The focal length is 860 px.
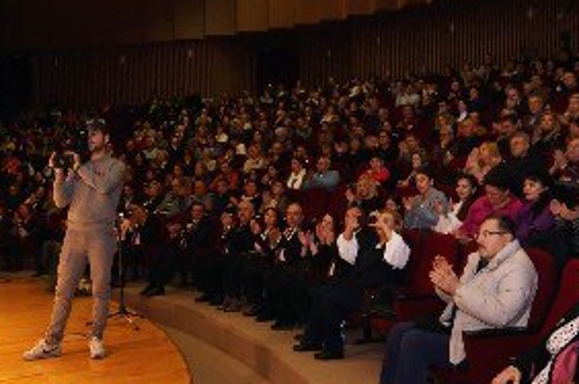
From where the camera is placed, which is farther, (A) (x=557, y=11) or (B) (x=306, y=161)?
(A) (x=557, y=11)

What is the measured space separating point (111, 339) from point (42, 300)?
2.08 meters

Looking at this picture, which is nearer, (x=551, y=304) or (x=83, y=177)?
(x=551, y=304)

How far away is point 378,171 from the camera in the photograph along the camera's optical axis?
22.5 feet

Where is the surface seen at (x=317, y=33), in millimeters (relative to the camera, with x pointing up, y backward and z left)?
(2470, -13685, -437)

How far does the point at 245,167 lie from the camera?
8636 millimetres

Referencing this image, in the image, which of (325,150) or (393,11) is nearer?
(325,150)

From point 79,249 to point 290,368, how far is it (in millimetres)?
1196

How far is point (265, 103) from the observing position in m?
11.9

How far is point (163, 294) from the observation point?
7229 millimetres

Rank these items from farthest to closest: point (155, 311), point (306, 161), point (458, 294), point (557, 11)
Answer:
1. point (557, 11)
2. point (306, 161)
3. point (155, 311)
4. point (458, 294)

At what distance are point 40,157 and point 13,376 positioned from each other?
839cm

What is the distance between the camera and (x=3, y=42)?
49.1ft

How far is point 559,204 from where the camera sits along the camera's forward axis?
3845 mm

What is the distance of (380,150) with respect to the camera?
7.51m

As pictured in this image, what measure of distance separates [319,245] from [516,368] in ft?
10.1

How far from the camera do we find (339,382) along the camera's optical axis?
3.81 m

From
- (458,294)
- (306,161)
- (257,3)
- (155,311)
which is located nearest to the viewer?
(458,294)

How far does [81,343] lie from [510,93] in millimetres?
4265

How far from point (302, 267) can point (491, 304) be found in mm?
2549

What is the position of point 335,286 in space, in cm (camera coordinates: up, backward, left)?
(-50, -444, -24)

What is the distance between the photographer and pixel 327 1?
494 inches

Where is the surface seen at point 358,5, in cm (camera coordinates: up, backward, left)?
(259, -1214, -96)
